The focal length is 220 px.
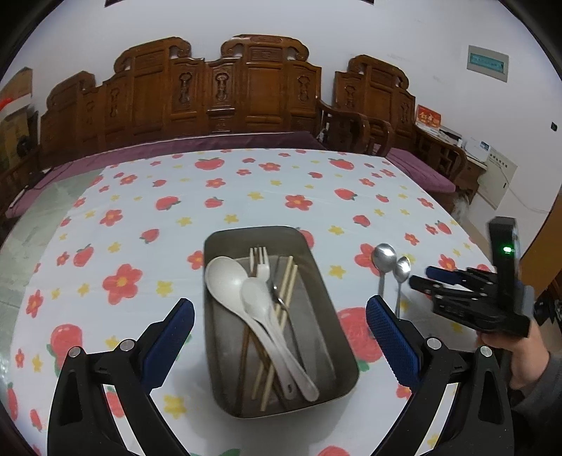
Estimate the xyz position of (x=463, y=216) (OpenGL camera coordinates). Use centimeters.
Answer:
(154.9, 18.7, -134.1)

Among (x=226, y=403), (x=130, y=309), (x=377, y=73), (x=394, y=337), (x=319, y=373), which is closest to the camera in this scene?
(x=394, y=337)

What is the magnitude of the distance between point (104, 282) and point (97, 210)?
0.23 meters

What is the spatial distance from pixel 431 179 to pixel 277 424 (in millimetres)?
1226

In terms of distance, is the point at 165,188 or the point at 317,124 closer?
the point at 165,188

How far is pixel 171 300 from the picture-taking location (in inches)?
9.34

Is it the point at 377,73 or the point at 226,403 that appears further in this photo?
the point at 377,73

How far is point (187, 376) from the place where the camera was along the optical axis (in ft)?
0.57

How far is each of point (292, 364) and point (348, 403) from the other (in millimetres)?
79

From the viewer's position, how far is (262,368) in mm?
189

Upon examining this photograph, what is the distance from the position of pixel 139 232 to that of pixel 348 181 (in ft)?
1.60

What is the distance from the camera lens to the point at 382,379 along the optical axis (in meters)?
0.18

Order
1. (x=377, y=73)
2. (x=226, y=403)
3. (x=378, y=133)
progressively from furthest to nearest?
1. (x=377, y=73)
2. (x=378, y=133)
3. (x=226, y=403)

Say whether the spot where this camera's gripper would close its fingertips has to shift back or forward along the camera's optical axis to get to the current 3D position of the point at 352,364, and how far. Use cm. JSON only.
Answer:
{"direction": "forward", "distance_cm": 2.7}

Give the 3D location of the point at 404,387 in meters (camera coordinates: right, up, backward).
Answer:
(0.142, -0.172, -0.173)

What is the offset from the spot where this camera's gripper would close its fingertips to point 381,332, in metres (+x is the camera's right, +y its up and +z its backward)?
(0.050, -0.012, 0.039)

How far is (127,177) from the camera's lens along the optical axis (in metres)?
0.46

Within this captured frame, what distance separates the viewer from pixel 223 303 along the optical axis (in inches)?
8.56

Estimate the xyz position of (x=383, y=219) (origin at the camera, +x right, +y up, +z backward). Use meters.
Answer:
(0.216, 0.041, -0.415)

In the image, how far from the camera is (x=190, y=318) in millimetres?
105

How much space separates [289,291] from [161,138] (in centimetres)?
124.6

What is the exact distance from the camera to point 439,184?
3.044 feet

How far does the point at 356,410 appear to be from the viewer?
0.521ft

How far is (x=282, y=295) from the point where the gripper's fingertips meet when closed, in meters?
0.13

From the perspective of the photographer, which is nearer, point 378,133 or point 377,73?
point 378,133

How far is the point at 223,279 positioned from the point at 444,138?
192.9 centimetres

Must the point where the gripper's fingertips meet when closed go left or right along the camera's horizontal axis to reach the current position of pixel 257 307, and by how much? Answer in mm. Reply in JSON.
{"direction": "left", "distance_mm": 23}
